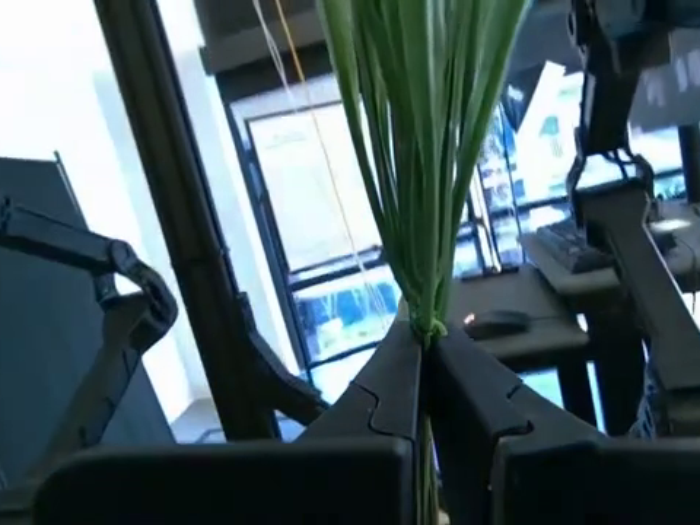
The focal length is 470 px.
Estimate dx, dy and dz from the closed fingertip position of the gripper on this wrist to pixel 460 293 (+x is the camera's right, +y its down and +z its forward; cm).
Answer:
(24.1, 5.5, 98.5)

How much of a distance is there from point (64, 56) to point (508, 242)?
120.02 inches

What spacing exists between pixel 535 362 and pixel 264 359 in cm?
49.0

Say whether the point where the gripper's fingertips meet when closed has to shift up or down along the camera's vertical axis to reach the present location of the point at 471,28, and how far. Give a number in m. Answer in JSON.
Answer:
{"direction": "up", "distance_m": 0.068}

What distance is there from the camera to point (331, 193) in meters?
2.81

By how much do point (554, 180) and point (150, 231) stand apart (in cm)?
273.8

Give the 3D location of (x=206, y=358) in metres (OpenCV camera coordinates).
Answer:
(-0.113, 0.076, 0.384)

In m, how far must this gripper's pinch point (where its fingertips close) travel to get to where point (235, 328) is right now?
0.30

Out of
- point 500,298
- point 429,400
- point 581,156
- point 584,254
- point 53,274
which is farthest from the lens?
point 53,274

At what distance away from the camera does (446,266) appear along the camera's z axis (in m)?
0.10

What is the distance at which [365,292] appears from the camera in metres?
2.93

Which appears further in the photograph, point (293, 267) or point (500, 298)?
point (293, 267)

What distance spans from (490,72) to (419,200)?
3.2cm

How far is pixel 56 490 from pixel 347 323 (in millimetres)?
2988

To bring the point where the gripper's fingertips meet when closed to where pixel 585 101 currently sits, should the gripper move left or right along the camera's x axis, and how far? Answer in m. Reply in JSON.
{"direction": "right", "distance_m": 0.202}

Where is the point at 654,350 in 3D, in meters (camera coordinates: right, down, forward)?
(0.247, 0.072, 0.365)

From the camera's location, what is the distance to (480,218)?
3159mm

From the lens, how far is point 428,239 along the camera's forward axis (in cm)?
10.2

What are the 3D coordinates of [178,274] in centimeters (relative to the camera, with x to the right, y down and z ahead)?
(-13.5, 1.0, 38.4)

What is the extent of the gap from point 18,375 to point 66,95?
71.87 inches

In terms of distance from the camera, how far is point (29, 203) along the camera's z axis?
2.15 m

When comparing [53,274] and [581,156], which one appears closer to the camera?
[581,156]

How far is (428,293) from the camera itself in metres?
0.10

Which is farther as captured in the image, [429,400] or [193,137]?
[193,137]

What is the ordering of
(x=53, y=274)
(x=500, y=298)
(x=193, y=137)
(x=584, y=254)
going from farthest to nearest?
(x=53, y=274) > (x=500, y=298) > (x=584, y=254) > (x=193, y=137)

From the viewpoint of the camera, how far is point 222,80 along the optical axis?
3.20 metres

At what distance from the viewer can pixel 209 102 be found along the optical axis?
3173mm
